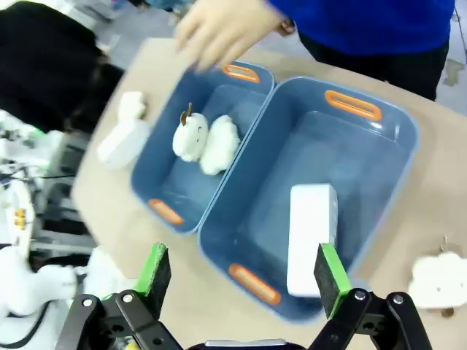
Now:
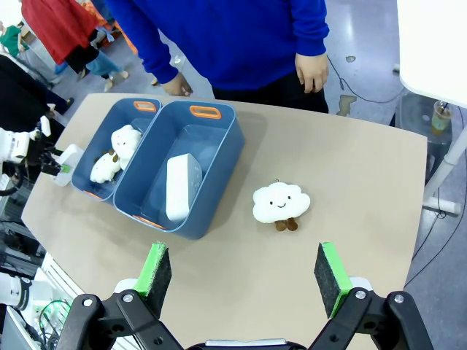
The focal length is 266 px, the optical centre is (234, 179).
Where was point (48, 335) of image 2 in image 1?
hidden
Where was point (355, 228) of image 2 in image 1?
out of view
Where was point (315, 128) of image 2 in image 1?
out of view
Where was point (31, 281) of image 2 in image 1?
[86, 272]
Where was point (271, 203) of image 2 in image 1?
[438, 289]
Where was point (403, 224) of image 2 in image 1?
out of view
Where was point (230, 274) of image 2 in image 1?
out of view
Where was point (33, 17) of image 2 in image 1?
out of view
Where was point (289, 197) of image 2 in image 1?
[461, 285]
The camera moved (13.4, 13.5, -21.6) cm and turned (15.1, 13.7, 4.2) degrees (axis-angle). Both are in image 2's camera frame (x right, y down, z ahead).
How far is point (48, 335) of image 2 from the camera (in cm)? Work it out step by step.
Match in image 1: hidden, so can't triangulate
Depth by eye ≈ 67.0 cm
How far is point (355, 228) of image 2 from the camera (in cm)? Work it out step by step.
Match in image 1: out of view, so can't triangulate
Depth by eye ≈ 42.9 cm
